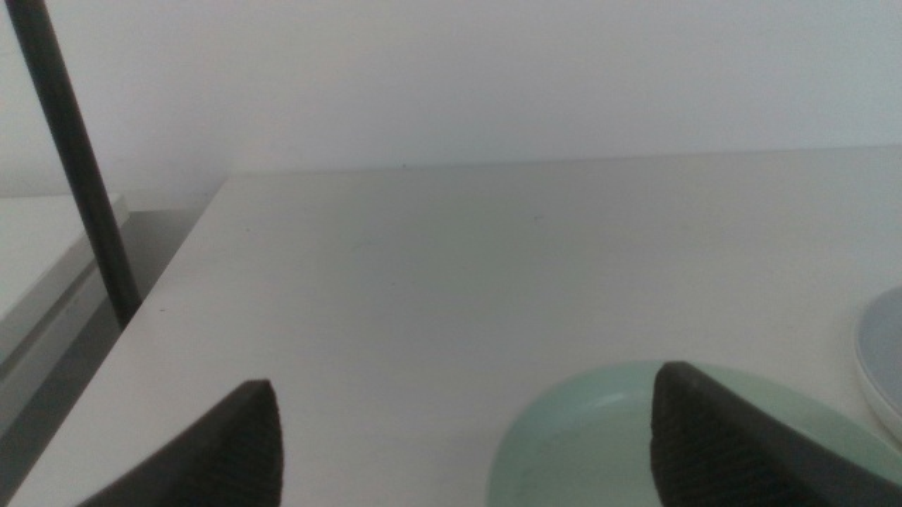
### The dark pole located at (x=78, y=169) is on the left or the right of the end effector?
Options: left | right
left

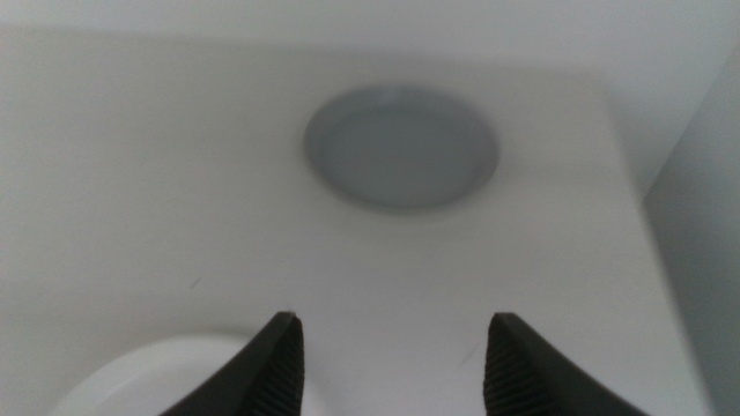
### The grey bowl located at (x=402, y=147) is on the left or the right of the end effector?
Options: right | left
right

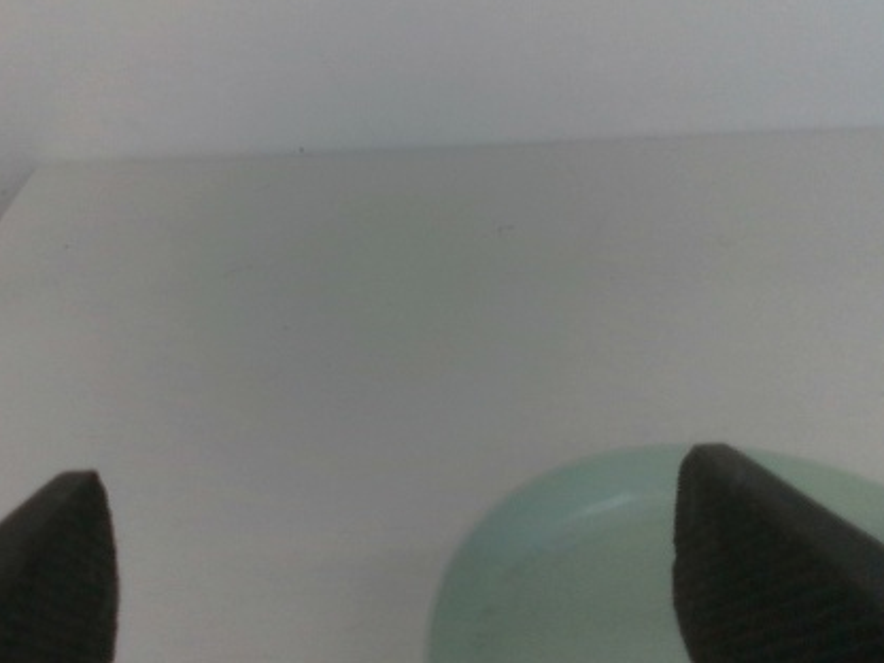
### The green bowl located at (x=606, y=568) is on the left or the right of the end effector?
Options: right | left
right

